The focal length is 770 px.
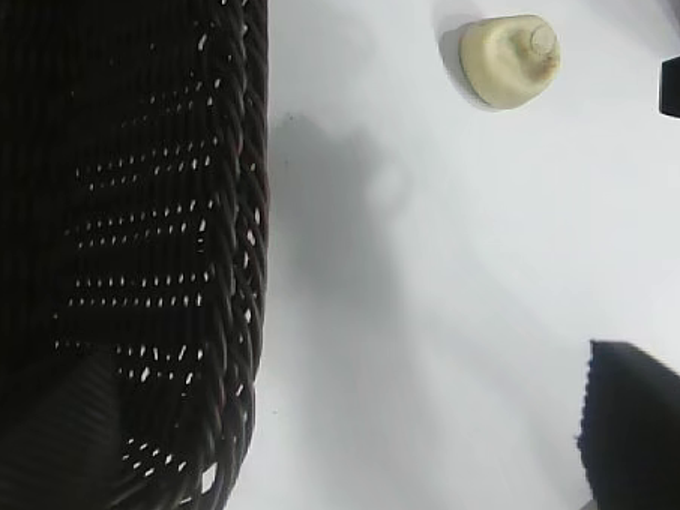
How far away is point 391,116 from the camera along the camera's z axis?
0.449 m

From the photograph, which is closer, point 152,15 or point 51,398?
point 51,398

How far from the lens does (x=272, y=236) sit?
384mm

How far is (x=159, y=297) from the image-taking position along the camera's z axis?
253 millimetres

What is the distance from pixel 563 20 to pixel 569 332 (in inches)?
9.42

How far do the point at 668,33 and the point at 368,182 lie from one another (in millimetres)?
409

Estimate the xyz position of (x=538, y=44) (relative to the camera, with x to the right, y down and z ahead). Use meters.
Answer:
(0.126, -0.134, 0.485)

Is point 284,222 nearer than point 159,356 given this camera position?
No

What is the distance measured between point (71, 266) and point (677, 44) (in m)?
0.598

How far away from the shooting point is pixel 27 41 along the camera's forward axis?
31.3 centimetres

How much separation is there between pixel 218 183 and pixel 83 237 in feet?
0.270

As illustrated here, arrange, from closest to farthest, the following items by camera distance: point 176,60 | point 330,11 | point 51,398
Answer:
point 51,398
point 176,60
point 330,11

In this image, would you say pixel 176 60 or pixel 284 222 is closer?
pixel 176 60

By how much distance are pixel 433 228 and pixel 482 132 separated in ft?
0.283

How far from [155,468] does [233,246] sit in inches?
2.61

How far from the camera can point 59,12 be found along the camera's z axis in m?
0.320

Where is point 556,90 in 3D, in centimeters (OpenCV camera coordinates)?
(15.8, -12.0, 55.9)

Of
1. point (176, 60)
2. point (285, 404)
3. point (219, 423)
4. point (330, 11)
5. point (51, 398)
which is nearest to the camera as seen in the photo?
point (51, 398)

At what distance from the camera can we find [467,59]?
48.8 cm

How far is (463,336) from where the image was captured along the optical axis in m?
0.454

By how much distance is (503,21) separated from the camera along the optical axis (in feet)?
1.587

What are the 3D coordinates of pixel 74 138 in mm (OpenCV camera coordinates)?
(-105, -46, 308)

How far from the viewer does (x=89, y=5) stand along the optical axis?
1.016 ft
